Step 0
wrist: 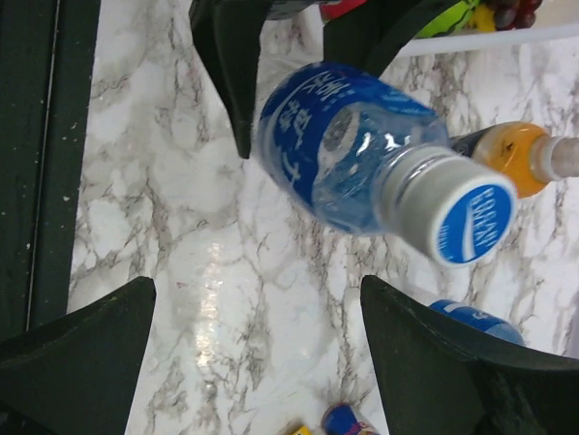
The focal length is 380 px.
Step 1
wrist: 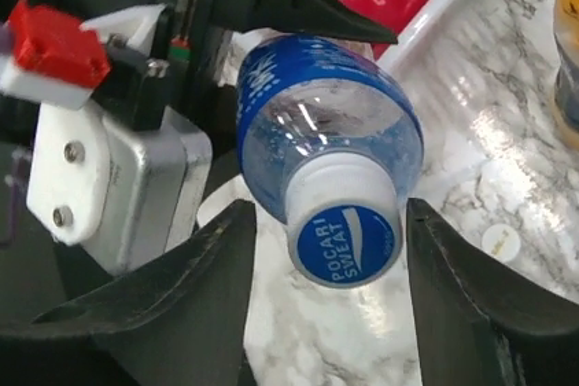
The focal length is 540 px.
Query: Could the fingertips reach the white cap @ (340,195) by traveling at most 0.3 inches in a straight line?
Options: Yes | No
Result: No
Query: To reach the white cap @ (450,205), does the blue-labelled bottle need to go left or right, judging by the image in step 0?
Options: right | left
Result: right
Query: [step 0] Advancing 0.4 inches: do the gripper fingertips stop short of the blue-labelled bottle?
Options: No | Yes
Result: Yes
